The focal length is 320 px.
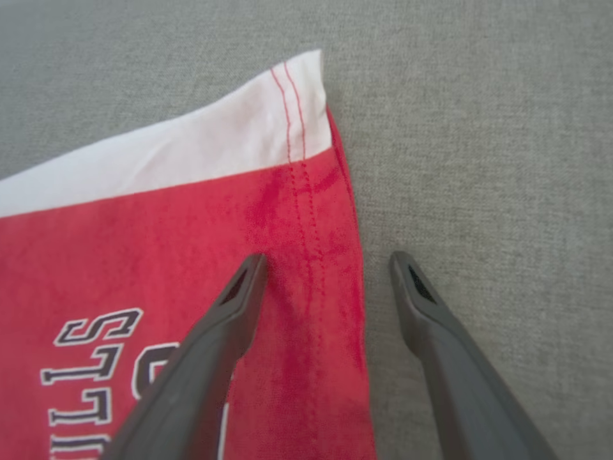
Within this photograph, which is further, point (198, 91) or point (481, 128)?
point (198, 91)

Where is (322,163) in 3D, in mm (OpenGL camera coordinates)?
(6, 25, -118)

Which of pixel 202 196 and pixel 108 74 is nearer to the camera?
pixel 202 196

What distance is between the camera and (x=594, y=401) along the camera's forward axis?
0.07 m

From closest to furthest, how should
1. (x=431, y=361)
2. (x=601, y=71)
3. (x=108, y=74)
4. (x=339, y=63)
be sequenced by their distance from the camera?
(x=431, y=361)
(x=601, y=71)
(x=339, y=63)
(x=108, y=74)

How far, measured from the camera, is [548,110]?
3.71 inches

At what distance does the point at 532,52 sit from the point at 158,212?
0.497 ft

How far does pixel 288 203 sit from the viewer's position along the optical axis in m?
0.12

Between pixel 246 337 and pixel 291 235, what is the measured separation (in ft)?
0.13

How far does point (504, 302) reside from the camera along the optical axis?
0.08 m

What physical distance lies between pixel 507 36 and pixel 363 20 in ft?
0.19

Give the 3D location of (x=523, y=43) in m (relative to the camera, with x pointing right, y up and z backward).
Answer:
(0.077, 0.067, -0.106)

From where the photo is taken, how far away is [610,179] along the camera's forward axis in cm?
8.2

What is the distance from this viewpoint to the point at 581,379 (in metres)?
0.07

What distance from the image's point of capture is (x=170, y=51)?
166 millimetres

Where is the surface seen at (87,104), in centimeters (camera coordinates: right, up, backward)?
(-11.0, 6.3, -17.0)

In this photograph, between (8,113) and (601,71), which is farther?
(8,113)

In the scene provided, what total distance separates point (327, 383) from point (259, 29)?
6.06 inches

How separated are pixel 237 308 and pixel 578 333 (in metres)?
0.09

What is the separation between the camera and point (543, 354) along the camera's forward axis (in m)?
0.07

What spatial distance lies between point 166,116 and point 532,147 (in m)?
0.14

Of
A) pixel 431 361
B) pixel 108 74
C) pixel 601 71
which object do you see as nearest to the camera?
pixel 431 361

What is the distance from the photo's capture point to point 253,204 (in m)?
0.12
